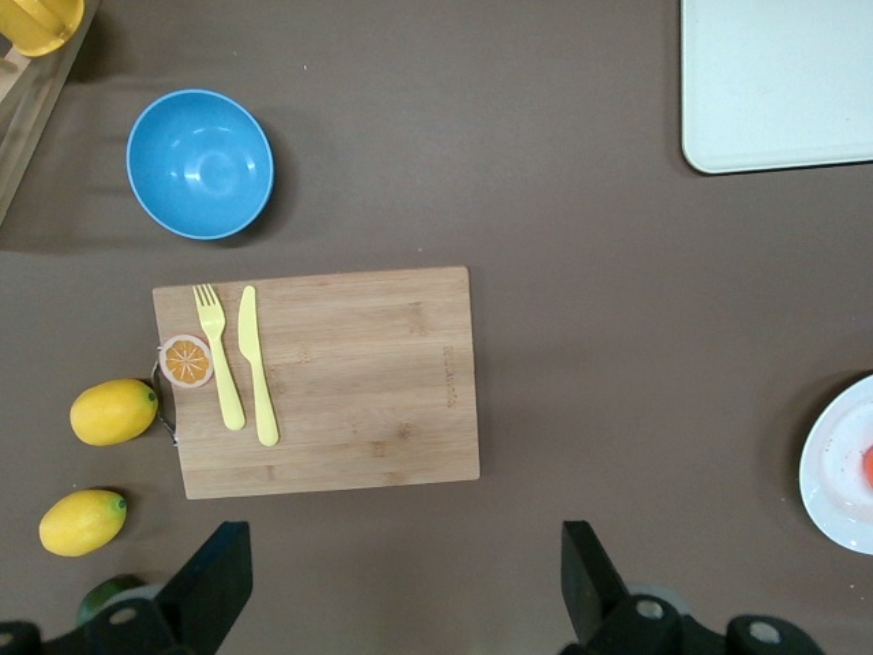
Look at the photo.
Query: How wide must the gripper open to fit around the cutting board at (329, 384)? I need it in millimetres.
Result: Best guess: 237 mm.
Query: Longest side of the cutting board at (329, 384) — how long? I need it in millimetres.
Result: It's 341 mm long.
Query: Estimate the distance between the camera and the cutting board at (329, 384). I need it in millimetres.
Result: The cutting board at (329, 384) sits about 567 mm away.
